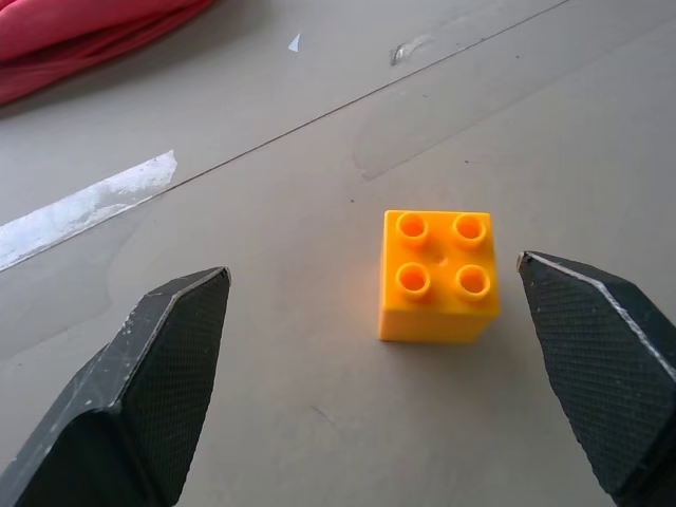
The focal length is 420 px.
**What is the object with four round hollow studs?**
A toy building block

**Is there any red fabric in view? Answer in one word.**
Yes

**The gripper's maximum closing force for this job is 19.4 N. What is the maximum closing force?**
19.4 N

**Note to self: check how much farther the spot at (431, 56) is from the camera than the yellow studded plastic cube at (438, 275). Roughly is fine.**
About 0.09m

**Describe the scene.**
A yellow-orange toy block with four studs sits on a grey surface, between two dark gripper fingers. Red fabric is at the top left, and a strip of shiny tape runs along a seam in the surface at the left.

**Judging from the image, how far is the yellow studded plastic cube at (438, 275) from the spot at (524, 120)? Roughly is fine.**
About 0.10m

